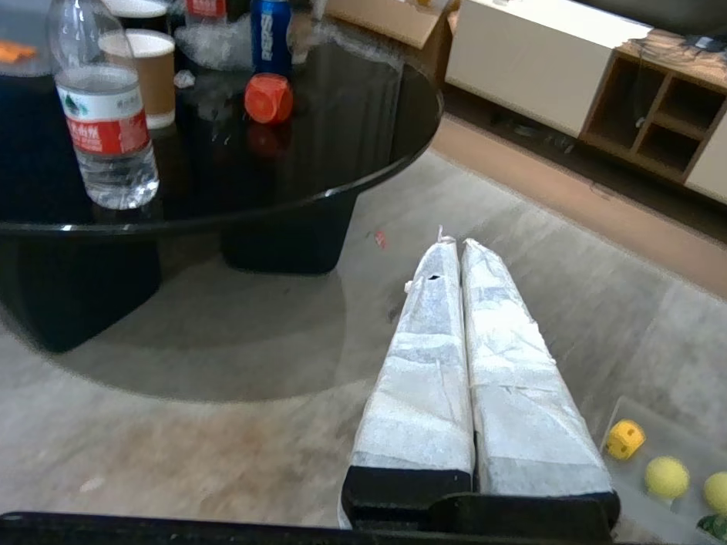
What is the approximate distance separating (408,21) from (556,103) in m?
0.72

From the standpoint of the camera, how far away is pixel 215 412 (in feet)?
2.82

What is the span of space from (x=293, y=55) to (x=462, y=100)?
1.33m

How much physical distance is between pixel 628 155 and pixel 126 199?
161.9 centimetres

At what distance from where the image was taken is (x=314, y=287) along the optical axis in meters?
1.12

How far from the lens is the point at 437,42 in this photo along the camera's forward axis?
6.718 feet

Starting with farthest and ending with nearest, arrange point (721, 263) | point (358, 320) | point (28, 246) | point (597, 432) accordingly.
1. point (721, 263)
2. point (358, 320)
3. point (597, 432)
4. point (28, 246)

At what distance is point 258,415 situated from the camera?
86.3 centimetres

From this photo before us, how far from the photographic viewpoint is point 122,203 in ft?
1.71

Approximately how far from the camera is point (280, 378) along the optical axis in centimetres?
92.6

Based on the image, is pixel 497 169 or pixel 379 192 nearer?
pixel 379 192

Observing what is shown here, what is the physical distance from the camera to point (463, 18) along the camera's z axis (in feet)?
6.17

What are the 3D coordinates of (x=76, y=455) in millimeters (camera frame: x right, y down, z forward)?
(-428, 275, 784)

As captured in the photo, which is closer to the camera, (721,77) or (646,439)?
(646,439)

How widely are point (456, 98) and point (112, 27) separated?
1.84 metres

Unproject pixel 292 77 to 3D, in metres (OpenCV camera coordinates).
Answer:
(-0.117, -0.326, 0.859)

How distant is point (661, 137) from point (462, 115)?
744 millimetres

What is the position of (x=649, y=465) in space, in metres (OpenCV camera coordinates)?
(0.490, 0.331, 0.804)

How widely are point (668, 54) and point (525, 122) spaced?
1.796ft

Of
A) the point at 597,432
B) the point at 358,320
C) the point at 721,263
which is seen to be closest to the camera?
the point at 597,432

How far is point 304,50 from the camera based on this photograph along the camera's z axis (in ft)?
3.14

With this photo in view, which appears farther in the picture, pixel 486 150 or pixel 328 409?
pixel 486 150

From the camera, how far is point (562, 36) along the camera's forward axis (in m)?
1.63
